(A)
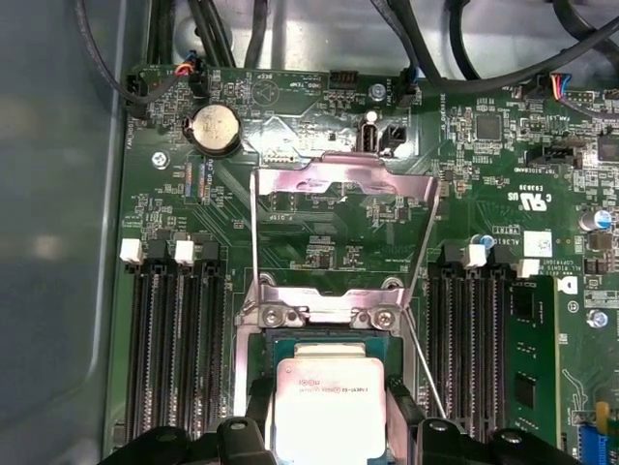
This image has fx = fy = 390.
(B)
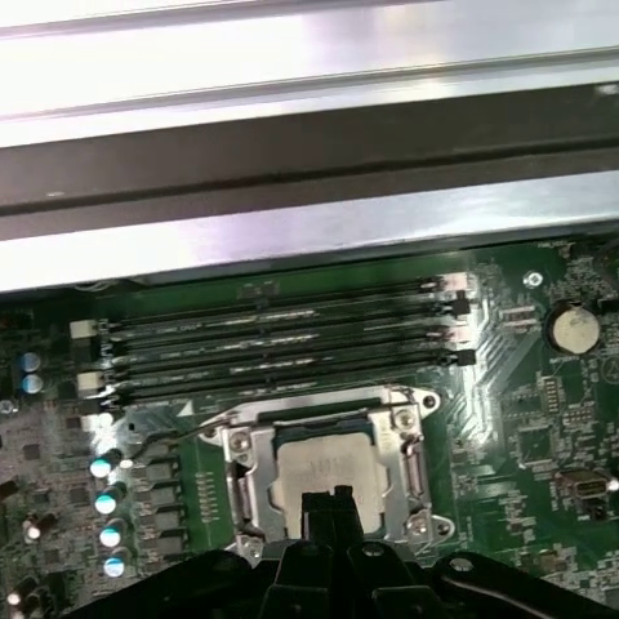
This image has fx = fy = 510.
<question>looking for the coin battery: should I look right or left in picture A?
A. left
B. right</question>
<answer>A</answer>
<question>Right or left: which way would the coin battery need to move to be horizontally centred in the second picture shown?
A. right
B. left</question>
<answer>B</answer>
